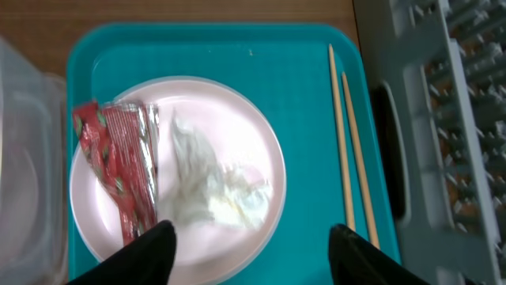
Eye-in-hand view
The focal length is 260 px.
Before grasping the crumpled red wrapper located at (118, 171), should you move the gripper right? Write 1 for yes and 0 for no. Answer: 0
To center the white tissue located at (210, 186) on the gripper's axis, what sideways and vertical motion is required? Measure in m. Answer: left by 0.041 metres / down by 0.074 metres
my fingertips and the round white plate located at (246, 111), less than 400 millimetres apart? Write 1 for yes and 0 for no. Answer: 1
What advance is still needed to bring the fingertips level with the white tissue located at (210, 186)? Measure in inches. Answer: 5.3 inches
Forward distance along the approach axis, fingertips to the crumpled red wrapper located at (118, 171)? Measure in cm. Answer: 10.2 centimetres
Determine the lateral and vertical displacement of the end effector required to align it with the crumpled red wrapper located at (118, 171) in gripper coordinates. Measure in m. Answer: left by 0.107 metres / down by 0.038 metres
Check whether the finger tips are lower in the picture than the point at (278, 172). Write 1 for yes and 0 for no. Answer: 1
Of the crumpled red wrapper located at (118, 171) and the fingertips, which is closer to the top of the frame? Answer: the crumpled red wrapper located at (118, 171)
